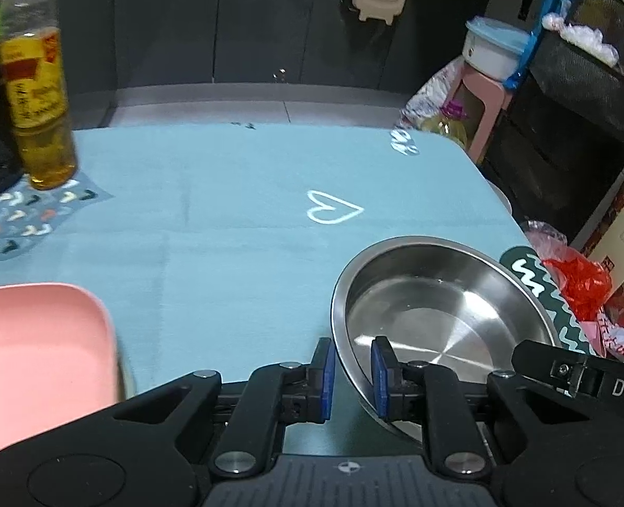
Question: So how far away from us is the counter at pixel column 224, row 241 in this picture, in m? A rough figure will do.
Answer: Maybe 0.28 meters.

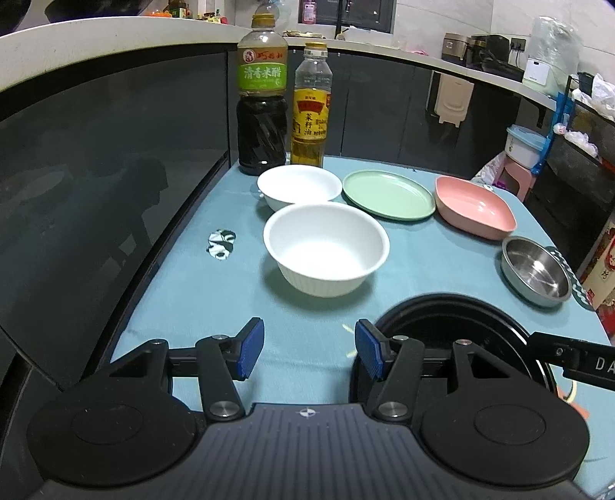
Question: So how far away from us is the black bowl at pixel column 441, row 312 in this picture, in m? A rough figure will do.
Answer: Maybe 0.20 meters.

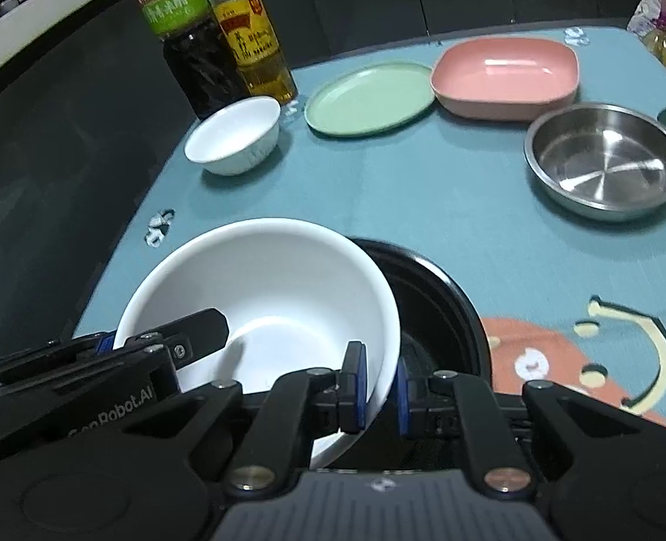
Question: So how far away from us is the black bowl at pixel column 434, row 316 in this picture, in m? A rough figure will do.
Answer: Maybe 0.21 meters.

